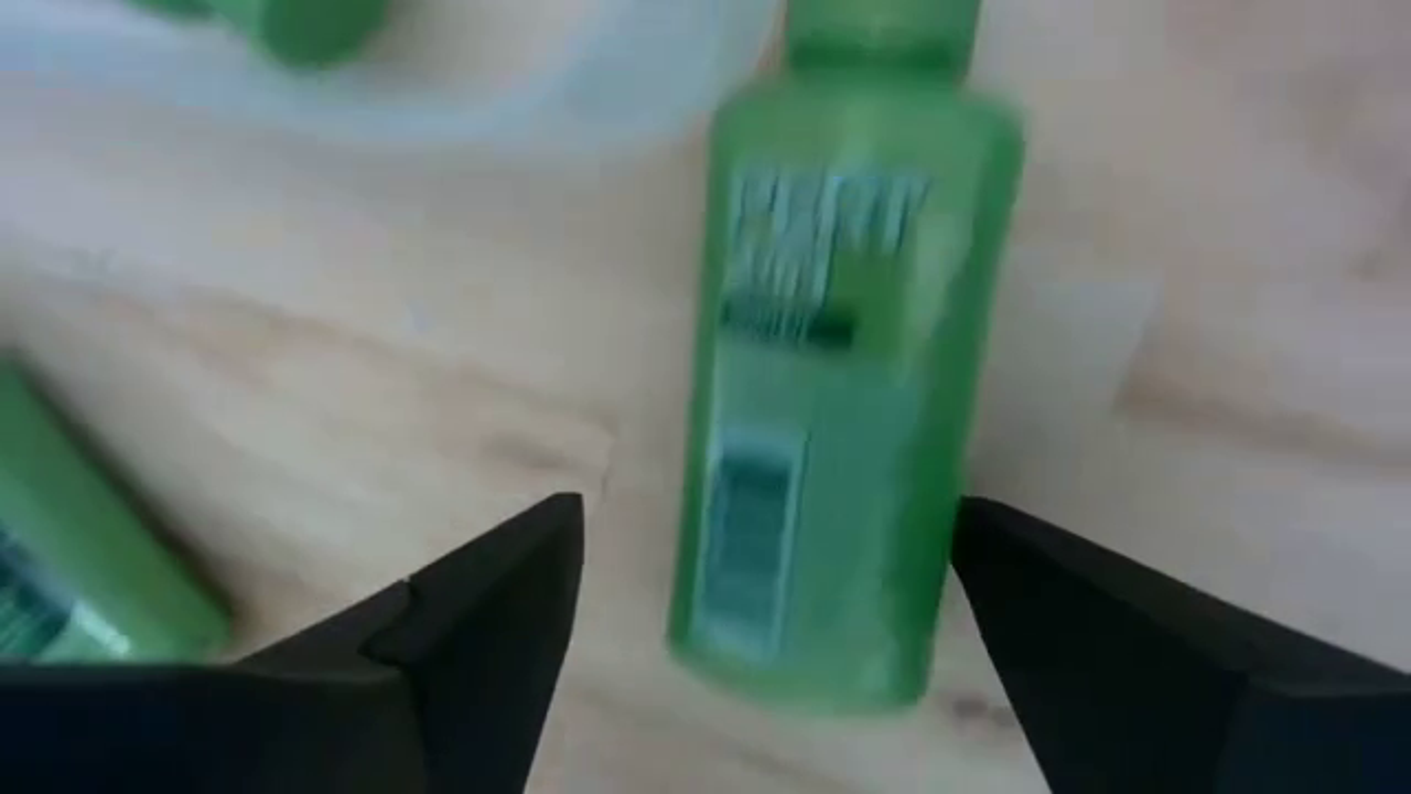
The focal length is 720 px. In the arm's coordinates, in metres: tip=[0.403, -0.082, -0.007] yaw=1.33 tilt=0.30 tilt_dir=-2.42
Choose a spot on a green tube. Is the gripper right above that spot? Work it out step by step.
Green tube: at (849, 398)
Where the gripper would land: (776, 523)
Gap right in the image ≈ 0.011 m
Gap up in the image ≈ 0.024 m
Image right, in the arm's axes = (cos(yaw), sin(yaw)) = (cos(1.33), sin(1.33)) = (0.238, 0.971)
Image up, in the arm's axes = (-sin(yaw), cos(yaw)) = (-0.971, 0.238)
Move = gap right * image right + gap up * image up = 0.011 * (0.238, 0.971) + 0.024 * (-0.971, 0.238) = (-0.021, 0.016) m
Goal = tip + move = (0.403, -0.082) + (-0.021, 0.016) = (0.382, -0.066) m
Length of the move = sqrt((-0.021)^2 + 0.016^2) = 0.026 m
Lined up (within 0.02 m)? 0.026 >= 0.02, so no
